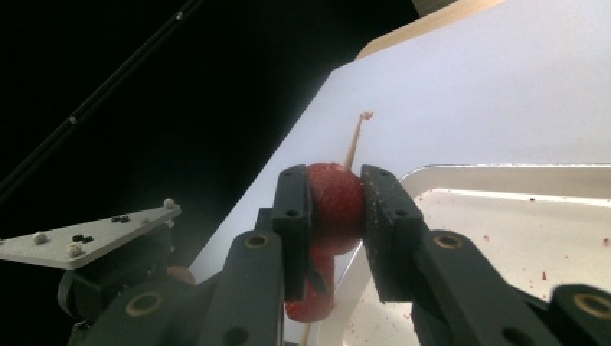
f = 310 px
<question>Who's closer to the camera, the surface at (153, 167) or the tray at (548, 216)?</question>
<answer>the tray at (548, 216)</answer>
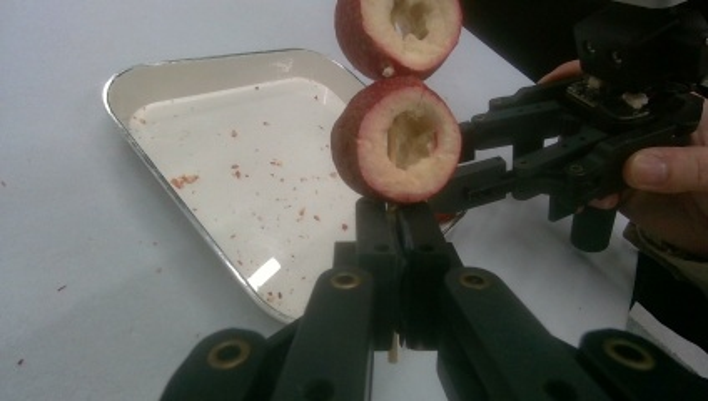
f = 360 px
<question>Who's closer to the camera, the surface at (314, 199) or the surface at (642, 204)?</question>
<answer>the surface at (314, 199)</answer>
